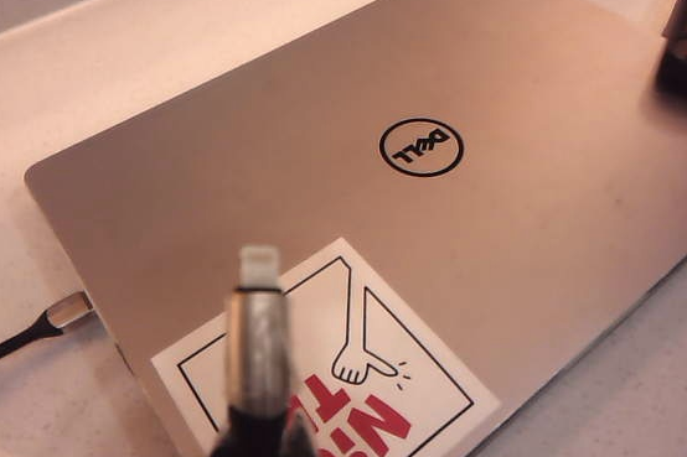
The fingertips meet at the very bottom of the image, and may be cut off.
### Distance, please: fingertips to the white sticker.
(A) 154 millimeters (B) 109 millimeters
(B)

### How distant is the laptop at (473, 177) from the gripper fingertips?
(A) 49 millimeters (B) 95 millimeters (C) 188 millimeters (D) 369 millimeters
(C)

